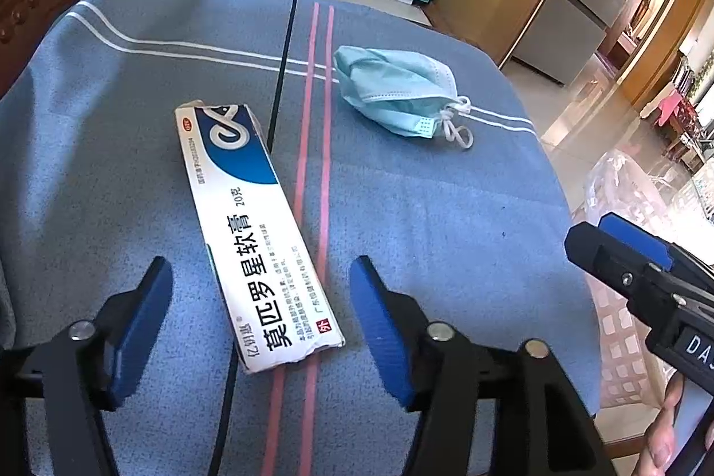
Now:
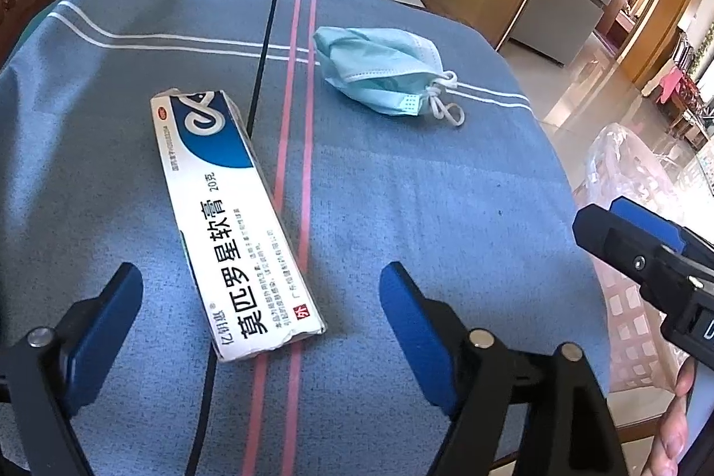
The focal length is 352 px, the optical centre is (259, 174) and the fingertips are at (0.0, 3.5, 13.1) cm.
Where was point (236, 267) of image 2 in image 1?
[262, 281]
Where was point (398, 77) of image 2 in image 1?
[415, 100]
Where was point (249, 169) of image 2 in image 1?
[274, 185]
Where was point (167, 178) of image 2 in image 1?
[193, 190]
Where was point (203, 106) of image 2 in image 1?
[227, 119]
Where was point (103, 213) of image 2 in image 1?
[123, 222]
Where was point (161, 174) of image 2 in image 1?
[184, 186]
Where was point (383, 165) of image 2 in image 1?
[396, 185]
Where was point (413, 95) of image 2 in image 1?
[427, 118]
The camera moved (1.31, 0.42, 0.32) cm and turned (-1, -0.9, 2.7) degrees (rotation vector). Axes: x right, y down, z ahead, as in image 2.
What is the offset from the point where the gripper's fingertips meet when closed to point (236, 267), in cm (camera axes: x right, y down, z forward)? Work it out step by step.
Same point in image 1: (262, 281)
Lens distortion: small
Corrected for the turn = (262, 281) rotated by (1, 0.9, -2.7) degrees = (272, 274)
Disparity in x = 272 - 236 = 36 px
Pixels from centre = 272 - 259 = 13 px
Depth = (focal length * move right - pixels from centre * move ahead) / disparity = (352 * 1.31 - 13 * 0.32) / 36 = (461.12 - 4.16) / 36 = 456.96 / 36 = 12.7 cm
Right of the camera = (x - centre x) * depth / focal length = (236 - 259) * 12.7 / 352 = -0.8 cm
Down from the camera = (y - centre y) * depth / focal length = (267 - 174) * 12.7 / 352 = 3.4 cm
Offset = (right, down, depth) - fingertips = (-0.8, 3.4, 12.7) - (0.0, 3.5, 13.1) = (-0.8, -0.1, -0.4) cm
Between the fingers? yes
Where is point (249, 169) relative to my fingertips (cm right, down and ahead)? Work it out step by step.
Same point in image 1: (274, 185)
Lens distortion: small
Corrected for the turn = (274, 185) rotated by (1, 0.9, -2.7) degrees = (280, 178)
Disparity in x = 280 - 249 = 31 px
Pixels from centre = 280 - 259 = 21 px
Depth = (focal length * move right - pixels from centre * move ahead) / disparity = (352 * 1.31 - 21 * 0.32) / 31 = (461.12 - 6.72) / 31 = 454.4 / 31 = 14.7 cm
Right of the camera = (x - centre x) * depth / focal length = (249 - 259) * 14.7 / 352 = -0.4 cm
Down from the camera = (y - centre y) * depth / focal length = (169 - 174) * 14.7 / 352 = -0.2 cm
Offset = (right, down, depth) - fingertips = (-0.4, -0.2, 14.7) - (0.0, 3.5, 13.1) = (-0.4, -3.7, 1.6) cm
Between the fingers? no
